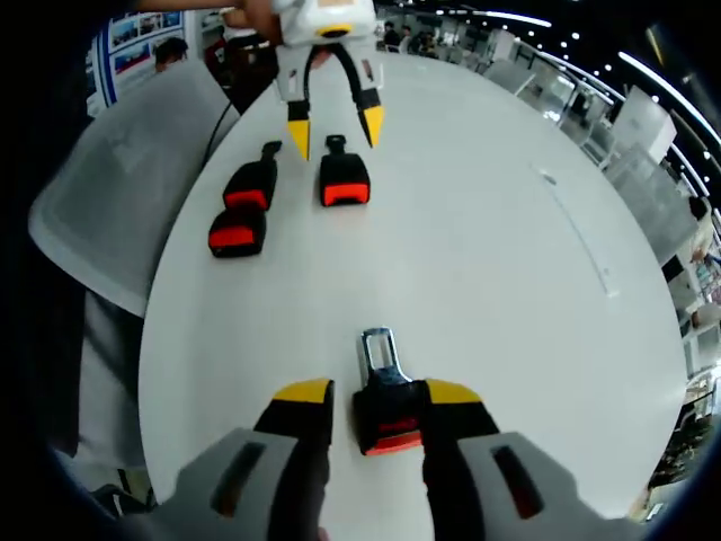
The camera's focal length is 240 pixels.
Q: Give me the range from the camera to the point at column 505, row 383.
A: 0.158 meters.
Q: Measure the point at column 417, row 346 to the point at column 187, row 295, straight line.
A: 0.205 meters.
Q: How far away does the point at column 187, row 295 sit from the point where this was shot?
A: 0.172 meters.
